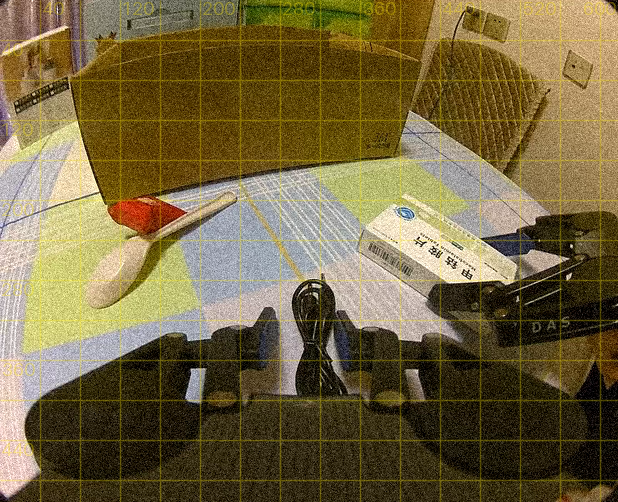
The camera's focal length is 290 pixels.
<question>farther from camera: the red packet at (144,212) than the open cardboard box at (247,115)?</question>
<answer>No.</answer>
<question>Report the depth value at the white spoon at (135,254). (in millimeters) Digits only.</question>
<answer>174</answer>
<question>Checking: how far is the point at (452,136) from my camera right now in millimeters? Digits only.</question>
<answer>808</answer>
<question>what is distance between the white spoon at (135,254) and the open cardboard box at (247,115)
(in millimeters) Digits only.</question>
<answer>146</answer>
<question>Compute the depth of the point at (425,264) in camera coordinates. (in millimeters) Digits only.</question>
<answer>181</answer>
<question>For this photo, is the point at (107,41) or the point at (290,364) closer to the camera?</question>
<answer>point at (290,364)</answer>
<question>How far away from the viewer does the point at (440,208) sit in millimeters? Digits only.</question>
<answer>283</answer>
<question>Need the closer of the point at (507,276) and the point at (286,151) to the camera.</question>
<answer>point at (507,276)</answer>
